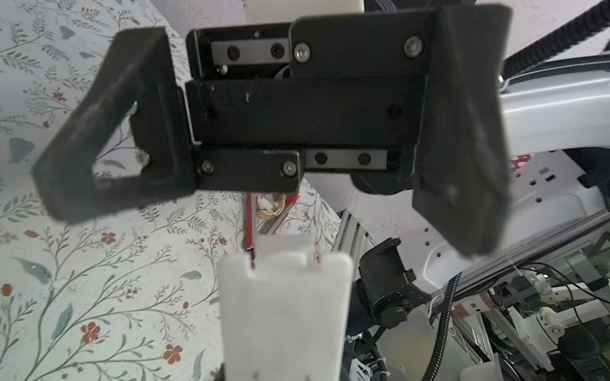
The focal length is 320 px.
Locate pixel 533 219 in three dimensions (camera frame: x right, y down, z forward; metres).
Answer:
(0.234, 0.029, 0.349)

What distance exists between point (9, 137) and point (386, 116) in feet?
1.171

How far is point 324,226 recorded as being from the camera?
2.122 feet

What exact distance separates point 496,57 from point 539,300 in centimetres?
131.9

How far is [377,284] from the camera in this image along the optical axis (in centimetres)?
42.1

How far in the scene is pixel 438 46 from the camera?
4.14 inches

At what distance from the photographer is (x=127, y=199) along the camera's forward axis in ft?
0.338

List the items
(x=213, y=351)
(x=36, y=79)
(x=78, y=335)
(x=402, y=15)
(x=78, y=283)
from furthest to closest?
(x=36, y=79) → (x=213, y=351) → (x=78, y=283) → (x=78, y=335) → (x=402, y=15)

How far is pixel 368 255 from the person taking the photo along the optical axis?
0.448 m

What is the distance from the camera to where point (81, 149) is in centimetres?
8.3

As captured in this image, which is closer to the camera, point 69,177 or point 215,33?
point 69,177

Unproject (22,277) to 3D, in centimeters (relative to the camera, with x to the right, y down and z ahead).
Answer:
(-22.3, 6.5, 24.0)

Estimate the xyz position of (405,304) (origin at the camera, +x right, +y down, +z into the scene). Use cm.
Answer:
(12.6, 13.6, 41.6)

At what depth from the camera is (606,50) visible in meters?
0.279

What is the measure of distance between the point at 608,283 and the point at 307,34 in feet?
2.760

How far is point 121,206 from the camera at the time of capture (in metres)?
0.100

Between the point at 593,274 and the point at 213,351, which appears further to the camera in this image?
the point at 593,274

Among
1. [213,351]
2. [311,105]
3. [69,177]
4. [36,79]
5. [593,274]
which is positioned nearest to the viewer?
[69,177]

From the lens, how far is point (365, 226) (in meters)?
0.790

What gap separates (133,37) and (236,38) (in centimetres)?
4.0

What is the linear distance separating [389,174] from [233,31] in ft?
0.288

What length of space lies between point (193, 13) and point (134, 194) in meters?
0.742
